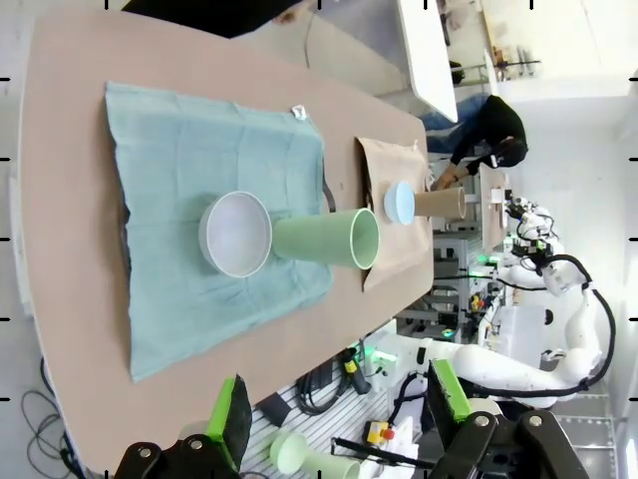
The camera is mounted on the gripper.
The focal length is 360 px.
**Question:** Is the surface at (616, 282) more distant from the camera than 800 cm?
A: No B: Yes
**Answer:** A

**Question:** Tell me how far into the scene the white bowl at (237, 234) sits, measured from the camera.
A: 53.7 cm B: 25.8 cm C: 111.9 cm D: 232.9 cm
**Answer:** A

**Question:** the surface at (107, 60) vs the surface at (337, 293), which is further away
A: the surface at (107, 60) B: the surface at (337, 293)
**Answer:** B

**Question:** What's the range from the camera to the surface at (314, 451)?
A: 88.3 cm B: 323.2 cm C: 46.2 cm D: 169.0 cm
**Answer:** A

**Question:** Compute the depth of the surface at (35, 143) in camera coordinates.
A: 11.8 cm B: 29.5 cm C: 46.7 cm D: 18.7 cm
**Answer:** B

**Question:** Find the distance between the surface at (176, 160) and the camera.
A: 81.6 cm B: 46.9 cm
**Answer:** B

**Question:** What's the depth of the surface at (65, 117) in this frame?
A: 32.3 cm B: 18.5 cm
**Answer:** A

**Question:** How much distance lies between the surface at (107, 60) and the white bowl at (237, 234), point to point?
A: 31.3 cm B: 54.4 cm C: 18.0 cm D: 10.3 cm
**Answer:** A

